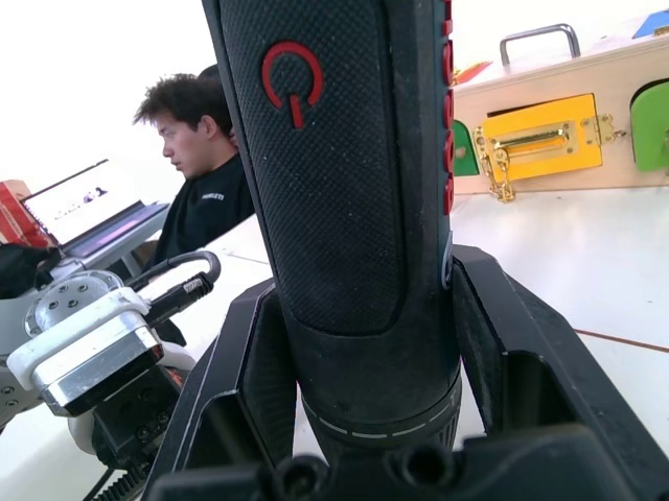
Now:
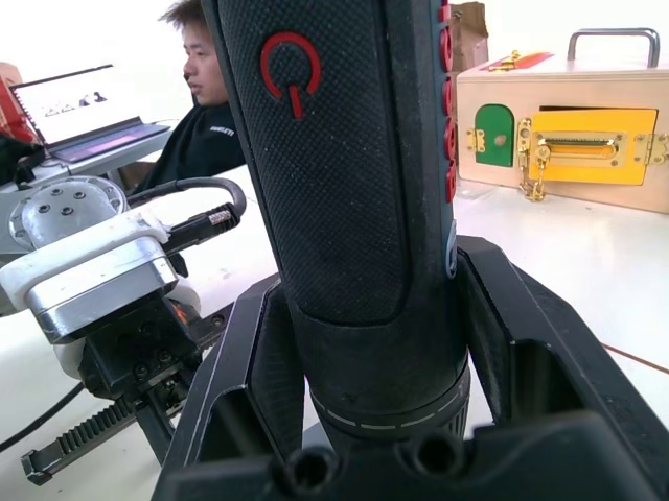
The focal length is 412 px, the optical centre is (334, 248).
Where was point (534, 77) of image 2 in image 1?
[477, 88]
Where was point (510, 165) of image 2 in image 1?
[477, 173]
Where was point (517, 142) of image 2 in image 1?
[477, 150]
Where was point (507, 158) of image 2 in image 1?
[472, 167]
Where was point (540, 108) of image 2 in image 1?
[488, 115]
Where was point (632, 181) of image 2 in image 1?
[592, 163]
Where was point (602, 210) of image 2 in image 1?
[573, 196]
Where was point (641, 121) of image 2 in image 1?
[581, 107]
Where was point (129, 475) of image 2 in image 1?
out of view
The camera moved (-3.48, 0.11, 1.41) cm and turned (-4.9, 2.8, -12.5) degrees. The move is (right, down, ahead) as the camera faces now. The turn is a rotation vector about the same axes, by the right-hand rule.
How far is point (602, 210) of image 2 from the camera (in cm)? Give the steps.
Same point in image 1: (573, 196)
Lens distortion: small
With the camera's turn undone = (573, 196) rotated by (4.9, -2.8, 12.5) degrees = (558, 212)
Shift in x = 558 - 602 = -44 px
Pixels from centre = 558 - 334 = 224 px
Depth = (focal length × move right - pixels from centre × move ahead) / shift = (412 × (-3.48) - 224 × 1.41) / (-44) = (-1433.76 - 315.84) / (-44) = -1749.6 / (-44) = 39.8 cm
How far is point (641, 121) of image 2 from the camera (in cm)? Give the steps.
Same point in image 1: (581, 107)
Lens distortion: small
With the camera's turn undone = (581, 107) rotated by (4.9, -2.8, 12.5) degrees = (589, 127)
Shift in x = 589 - 641 = -52 px
Pixels from centre = 589 - 334 = 255 px
Depth = (focal length × move right - pixels from centre × move ahead) / shift = (412 × (-3.48) - 255 × 1.41) / (-52) = (-1433.76 - 359.55) / (-52) = -1793.31 / (-52) = 34.5 cm
